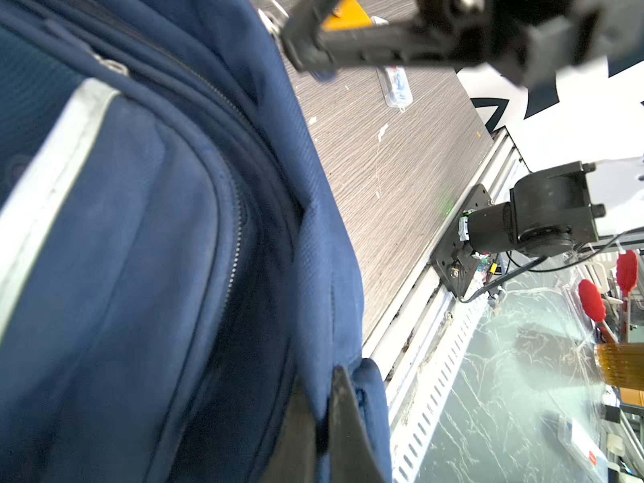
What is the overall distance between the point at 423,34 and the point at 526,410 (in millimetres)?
514

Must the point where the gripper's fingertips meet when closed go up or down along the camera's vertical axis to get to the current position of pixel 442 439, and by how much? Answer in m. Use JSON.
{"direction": "down", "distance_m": 0.162}

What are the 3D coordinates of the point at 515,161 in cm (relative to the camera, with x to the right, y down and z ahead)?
(41.1, -16.0, 57.6)

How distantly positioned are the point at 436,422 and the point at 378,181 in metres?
0.272

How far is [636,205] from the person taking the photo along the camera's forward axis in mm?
256

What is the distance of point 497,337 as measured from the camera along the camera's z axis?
413 millimetres

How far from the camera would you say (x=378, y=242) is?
325mm

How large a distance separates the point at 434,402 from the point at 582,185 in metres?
0.268

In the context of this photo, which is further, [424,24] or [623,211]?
[623,211]

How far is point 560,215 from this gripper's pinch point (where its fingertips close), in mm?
327

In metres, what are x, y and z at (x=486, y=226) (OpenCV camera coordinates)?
(0.224, -0.020, 0.373)

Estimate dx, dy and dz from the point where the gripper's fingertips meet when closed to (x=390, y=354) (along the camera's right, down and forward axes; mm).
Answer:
(78, 68, 207)

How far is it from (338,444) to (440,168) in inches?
16.99

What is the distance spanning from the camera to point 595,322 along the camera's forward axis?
614 millimetres

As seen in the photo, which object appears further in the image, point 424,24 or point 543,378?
point 543,378

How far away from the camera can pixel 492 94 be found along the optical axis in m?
0.564

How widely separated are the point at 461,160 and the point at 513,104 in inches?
8.90

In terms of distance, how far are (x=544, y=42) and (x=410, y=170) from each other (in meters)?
0.321

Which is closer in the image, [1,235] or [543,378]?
[1,235]

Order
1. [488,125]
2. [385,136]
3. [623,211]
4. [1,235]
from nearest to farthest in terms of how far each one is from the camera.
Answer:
[1,235] < [623,211] < [385,136] < [488,125]

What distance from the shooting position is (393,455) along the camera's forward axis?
278mm

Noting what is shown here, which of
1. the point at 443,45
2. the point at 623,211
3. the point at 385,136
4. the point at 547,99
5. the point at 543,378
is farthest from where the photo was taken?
the point at 547,99

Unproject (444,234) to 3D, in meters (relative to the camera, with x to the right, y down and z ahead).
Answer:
(0.177, -0.011, 0.396)

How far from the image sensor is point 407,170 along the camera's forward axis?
0.381m

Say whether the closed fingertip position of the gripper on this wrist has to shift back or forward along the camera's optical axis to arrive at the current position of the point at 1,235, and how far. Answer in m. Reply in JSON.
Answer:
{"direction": "back", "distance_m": 0.035}

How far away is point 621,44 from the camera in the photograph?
0.243ft

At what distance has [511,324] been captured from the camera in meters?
0.440
